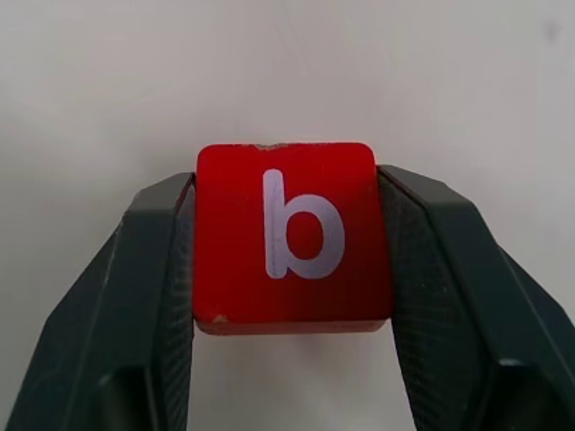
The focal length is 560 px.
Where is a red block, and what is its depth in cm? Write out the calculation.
Position in the image: (291, 246)
Endpoints: (289, 144), (293, 331)
Apparent size = √((293 − 289)² + (331 − 144)²) = 187 px
Physical size ≈ 3.2 cm
Distance from the camera = focal length × physical size ÷ apparent size = 560 × 3.2 ÷ 187 = 9.6 cm
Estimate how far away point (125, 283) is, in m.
0.07
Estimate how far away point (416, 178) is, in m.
0.09
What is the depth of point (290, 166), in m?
0.10
